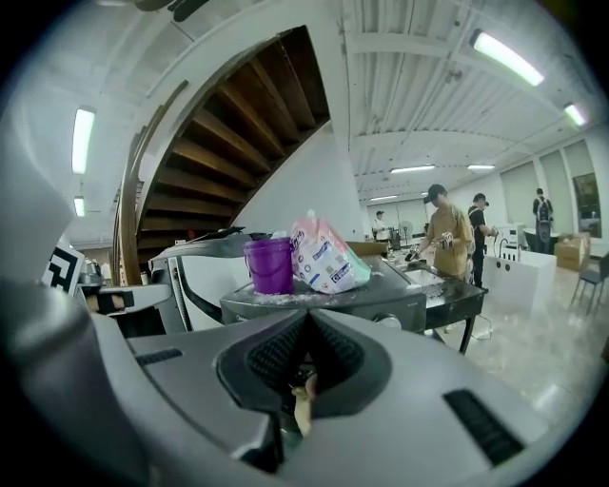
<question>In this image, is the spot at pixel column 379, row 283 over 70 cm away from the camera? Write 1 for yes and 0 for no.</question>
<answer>0</answer>
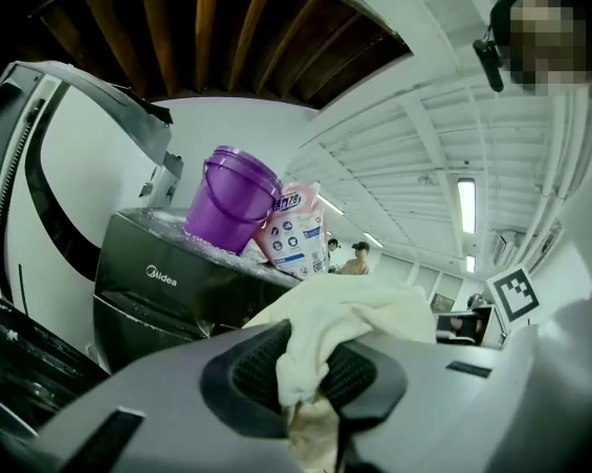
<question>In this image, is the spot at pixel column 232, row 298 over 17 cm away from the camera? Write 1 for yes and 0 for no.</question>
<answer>1</answer>
